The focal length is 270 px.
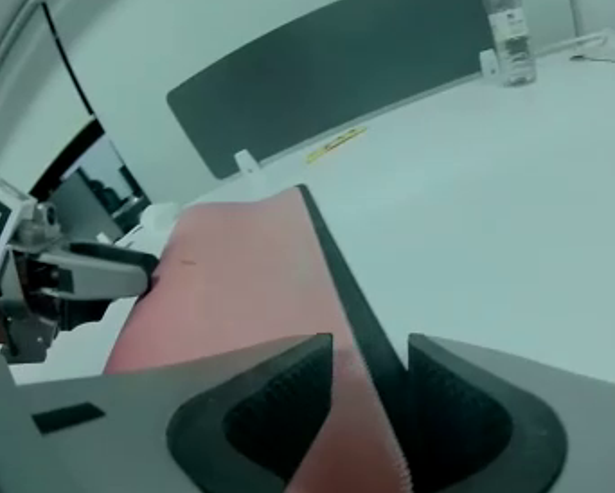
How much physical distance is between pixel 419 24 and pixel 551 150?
419 millimetres

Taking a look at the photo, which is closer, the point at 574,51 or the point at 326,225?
the point at 326,225

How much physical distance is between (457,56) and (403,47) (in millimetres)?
124

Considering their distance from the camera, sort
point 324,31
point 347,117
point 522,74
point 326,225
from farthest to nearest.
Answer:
point 347,117 > point 324,31 > point 522,74 > point 326,225

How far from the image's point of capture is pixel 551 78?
0.287m

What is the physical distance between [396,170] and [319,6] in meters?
0.654

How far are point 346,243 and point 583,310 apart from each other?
0.175 meters

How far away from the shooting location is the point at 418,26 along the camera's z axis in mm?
401

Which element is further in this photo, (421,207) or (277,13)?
(277,13)

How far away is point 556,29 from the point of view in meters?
0.465

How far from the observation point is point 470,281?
5.82 inches

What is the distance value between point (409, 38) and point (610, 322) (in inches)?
22.72

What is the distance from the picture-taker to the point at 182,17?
25.52 inches

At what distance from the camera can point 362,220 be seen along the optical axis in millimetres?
257

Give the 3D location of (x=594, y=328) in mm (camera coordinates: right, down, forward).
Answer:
(132, 47, 85)

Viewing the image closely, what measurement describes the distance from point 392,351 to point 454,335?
35 millimetres

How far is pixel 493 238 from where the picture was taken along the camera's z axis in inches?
6.26

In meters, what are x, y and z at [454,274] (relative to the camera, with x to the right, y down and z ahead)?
(0.093, 0.021, 0.159)

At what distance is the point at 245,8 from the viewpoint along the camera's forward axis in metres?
0.619

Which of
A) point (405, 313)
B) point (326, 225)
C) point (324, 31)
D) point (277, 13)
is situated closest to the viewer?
point (405, 313)

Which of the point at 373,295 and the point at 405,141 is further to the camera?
the point at 405,141

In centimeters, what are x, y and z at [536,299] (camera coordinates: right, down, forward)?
(12.1, 3.4, 11.4)

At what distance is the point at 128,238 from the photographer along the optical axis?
2.597 ft
